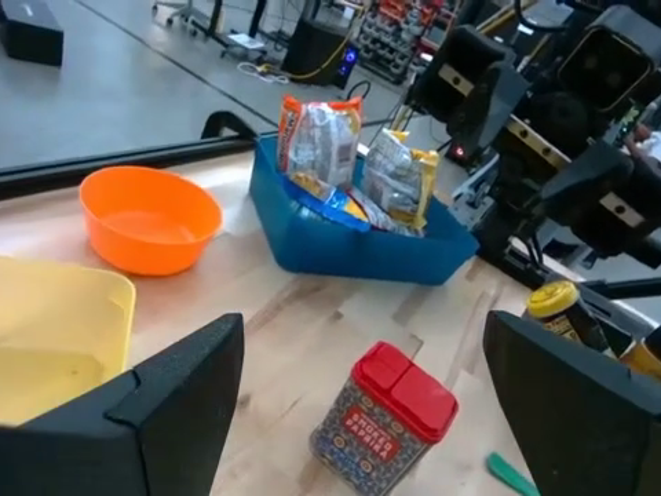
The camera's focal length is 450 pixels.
Prompt: What is the true 3D distance from the spot at pixel x=639, y=426 to the spot at pixel x=80, y=81?
A: 327 mm
B: 701 mm
C: 3231 mm
D: 1506 mm
Response: C

Prompt: Pick the nearer of the spot at pixel x=80, y=81 and the spot at pixel x=366, y=197.
A: the spot at pixel x=366, y=197
B: the spot at pixel x=80, y=81
Response: A

Prompt: Distance, the spot at pixel x=314, y=59 to the spot at pixel x=187, y=453?
A: 9058 mm
B: 2691 mm
C: 4937 mm
Response: C

Prompt: Checking: how far is the spot at pixel x=522, y=116 from my camera right now?
A: 513 mm
B: 854 mm
C: 309 mm
Response: C

Prompt: Which is further off, the spot at pixel x=314, y=59 or the spot at pixel x=187, y=453?
A: the spot at pixel x=187, y=453
B: the spot at pixel x=314, y=59
Response: B

Prompt: If I'm looking through this camera, how far away is the spot at pixel x=639, y=426?
A: 30 mm
B: 61 mm
C: 122 mm
D: 15 mm
Response: B

